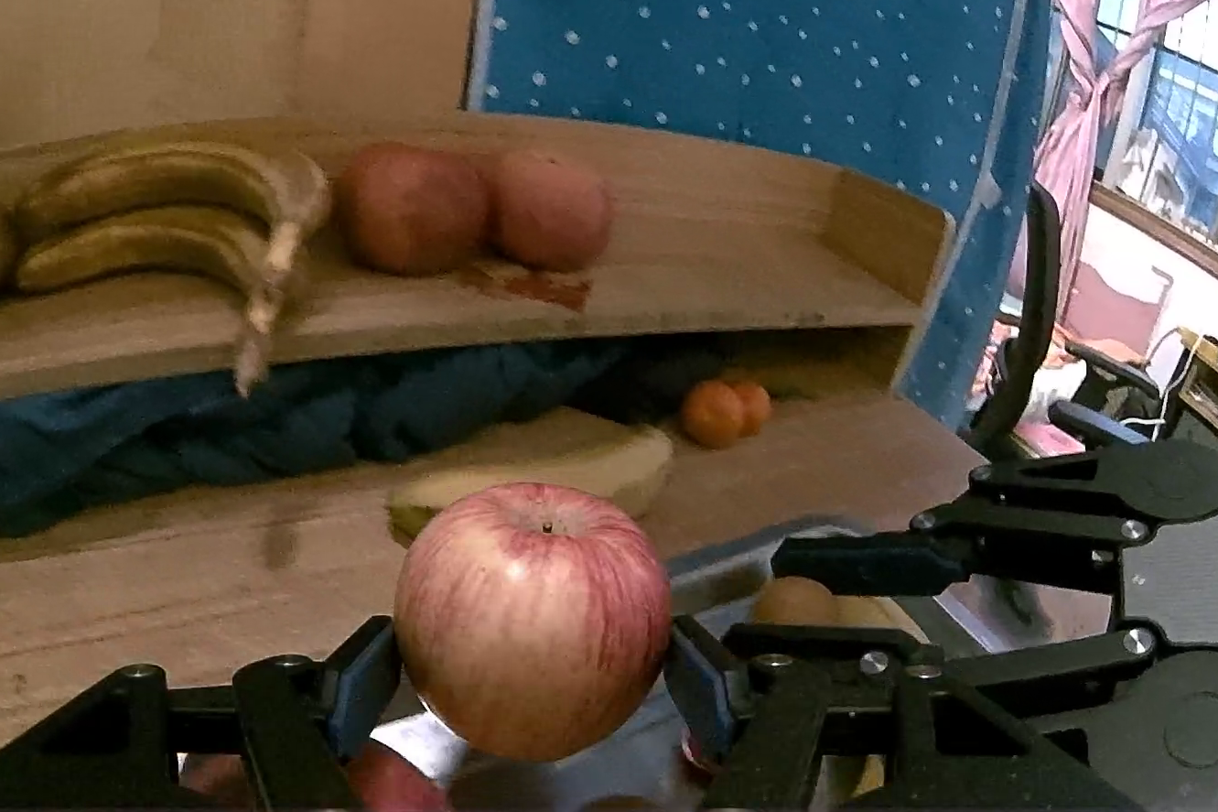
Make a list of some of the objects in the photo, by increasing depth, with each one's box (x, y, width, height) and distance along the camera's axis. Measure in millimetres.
1. yellow banana: [14, 142, 316, 253], 241 mm
2. yellow banana: [16, 206, 250, 90], 252 mm
3. yellow banana: [387, 427, 286, 113], 271 mm
4. small orange: [680, 380, 65, 69], 331 mm
5. small orange: [732, 381, 39, 55], 347 mm
6. black office chair: [963, 182, 98, 276], 780 mm

